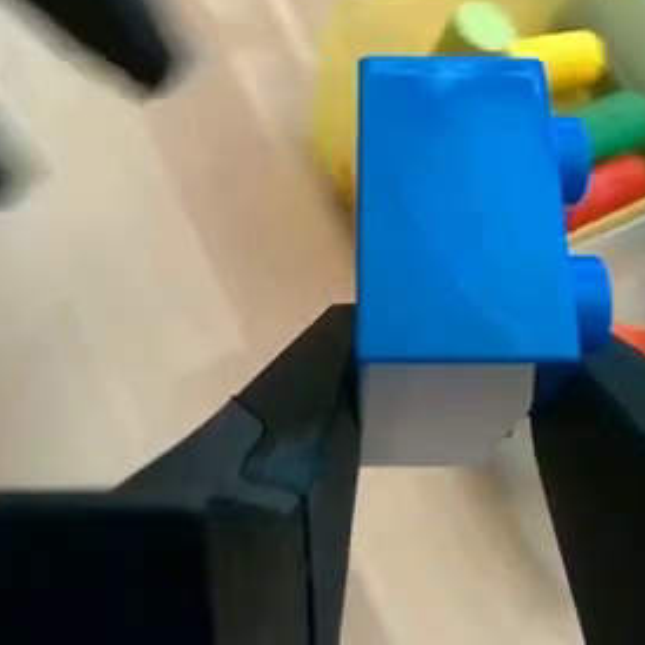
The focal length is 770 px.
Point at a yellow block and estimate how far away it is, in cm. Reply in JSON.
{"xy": [570, 52], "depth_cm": 39.7}
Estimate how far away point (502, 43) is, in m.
0.34
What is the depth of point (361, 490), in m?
0.28
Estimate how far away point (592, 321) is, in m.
0.07
